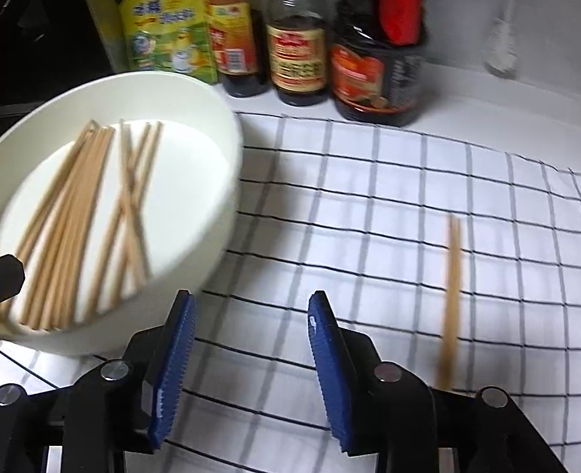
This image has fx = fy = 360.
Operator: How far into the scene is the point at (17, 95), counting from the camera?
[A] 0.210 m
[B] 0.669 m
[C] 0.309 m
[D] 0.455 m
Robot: [D]
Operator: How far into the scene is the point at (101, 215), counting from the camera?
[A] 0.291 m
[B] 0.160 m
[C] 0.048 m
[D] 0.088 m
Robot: [A]
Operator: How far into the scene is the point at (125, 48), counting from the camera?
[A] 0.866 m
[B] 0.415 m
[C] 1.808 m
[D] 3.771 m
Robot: [B]
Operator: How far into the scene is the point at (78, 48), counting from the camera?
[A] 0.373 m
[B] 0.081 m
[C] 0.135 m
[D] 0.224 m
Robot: [A]
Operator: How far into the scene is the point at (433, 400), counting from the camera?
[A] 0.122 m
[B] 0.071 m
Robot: [B]
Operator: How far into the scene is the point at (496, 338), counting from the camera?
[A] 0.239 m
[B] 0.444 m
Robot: [A]
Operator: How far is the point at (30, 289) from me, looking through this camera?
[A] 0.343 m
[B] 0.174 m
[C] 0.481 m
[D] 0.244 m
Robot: [D]
